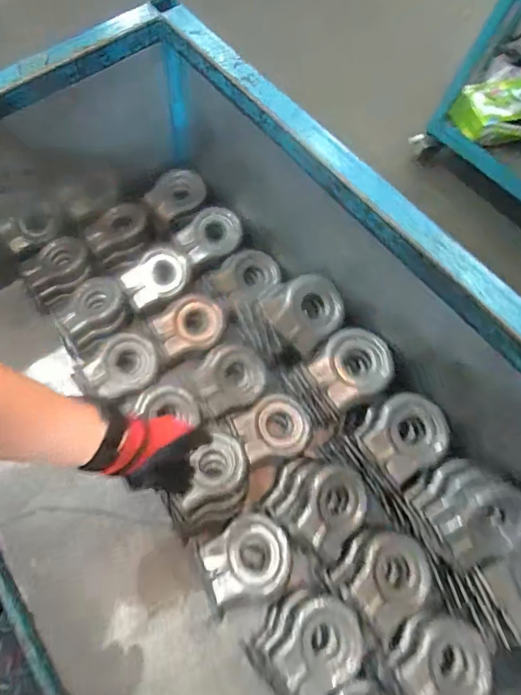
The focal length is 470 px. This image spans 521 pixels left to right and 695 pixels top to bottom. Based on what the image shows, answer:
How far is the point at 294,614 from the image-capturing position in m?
0.708

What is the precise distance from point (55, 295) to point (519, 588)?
0.804 metres

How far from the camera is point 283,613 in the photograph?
2.337 ft

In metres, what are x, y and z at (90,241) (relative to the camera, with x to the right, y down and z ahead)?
(-0.318, -0.202, 0.788)

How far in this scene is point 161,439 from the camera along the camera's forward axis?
0.483m

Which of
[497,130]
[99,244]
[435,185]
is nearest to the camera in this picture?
[99,244]

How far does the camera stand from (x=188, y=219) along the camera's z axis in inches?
32.69

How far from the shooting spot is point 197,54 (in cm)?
56.7

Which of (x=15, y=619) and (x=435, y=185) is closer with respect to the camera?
(x=15, y=619)

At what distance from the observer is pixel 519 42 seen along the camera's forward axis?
5.529 feet

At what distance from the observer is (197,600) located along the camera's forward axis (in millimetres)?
728

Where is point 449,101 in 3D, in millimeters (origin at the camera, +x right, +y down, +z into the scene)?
(624, -868, 1594)

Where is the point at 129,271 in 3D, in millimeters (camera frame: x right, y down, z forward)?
(-237, -142, 777)

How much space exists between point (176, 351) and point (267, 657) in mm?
422

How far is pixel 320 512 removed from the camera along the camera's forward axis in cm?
71.8

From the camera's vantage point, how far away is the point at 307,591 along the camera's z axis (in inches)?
29.18

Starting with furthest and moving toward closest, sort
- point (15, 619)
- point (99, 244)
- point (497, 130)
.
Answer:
point (497, 130)
point (99, 244)
point (15, 619)

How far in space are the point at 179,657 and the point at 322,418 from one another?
386mm

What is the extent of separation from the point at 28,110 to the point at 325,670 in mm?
829

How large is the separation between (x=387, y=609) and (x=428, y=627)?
56 millimetres

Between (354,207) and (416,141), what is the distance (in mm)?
1433

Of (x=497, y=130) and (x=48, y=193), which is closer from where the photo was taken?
(x=48, y=193)

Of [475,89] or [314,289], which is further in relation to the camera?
[475,89]
